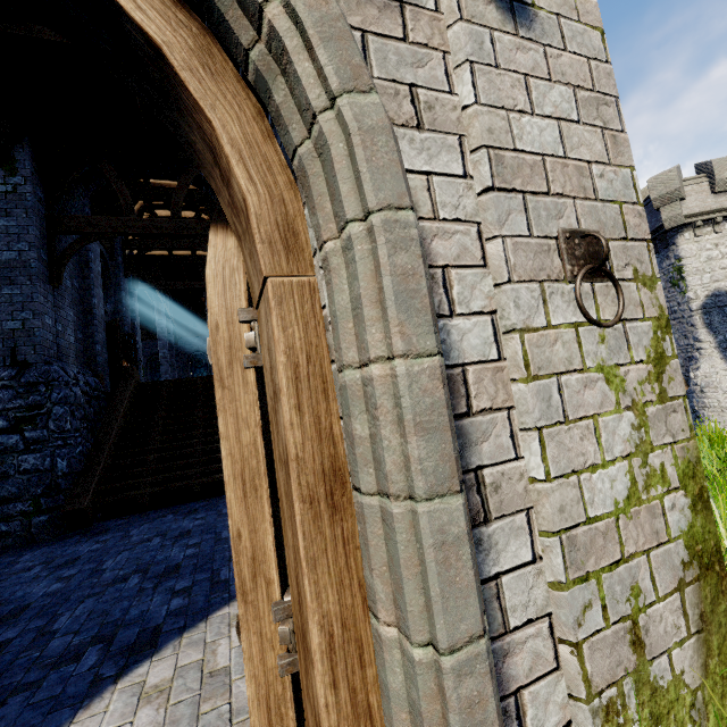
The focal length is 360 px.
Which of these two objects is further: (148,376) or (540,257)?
(148,376)

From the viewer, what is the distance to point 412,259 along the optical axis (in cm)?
99

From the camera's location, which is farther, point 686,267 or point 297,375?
point 686,267

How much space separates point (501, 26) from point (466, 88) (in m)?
0.40

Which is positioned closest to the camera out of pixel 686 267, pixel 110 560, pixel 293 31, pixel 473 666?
pixel 473 666

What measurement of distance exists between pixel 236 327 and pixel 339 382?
0.70 metres

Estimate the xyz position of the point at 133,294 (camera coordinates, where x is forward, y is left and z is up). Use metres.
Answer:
(17.02, 10.77, 3.22)

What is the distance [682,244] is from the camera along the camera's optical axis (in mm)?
21125

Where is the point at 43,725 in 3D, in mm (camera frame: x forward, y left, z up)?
(2283, 2009, -2273)

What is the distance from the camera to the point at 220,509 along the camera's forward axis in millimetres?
7047

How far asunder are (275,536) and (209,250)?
4.36 ft

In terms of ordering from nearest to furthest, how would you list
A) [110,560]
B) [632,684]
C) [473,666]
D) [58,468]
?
1. [473,666]
2. [632,684]
3. [110,560]
4. [58,468]

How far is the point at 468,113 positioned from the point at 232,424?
1622 mm

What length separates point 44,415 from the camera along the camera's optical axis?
730 centimetres

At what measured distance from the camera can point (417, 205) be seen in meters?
1.35

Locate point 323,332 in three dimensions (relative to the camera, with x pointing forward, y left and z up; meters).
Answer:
(1.20, 0.13, 0.10)

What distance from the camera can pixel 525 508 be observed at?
1.33m

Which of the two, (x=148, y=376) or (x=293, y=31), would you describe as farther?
(x=148, y=376)

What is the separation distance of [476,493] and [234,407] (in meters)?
1.04

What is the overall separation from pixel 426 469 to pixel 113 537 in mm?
7378

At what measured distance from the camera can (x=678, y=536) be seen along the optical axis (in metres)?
1.52

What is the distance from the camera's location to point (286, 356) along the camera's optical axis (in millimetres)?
1149

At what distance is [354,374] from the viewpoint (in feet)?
3.48
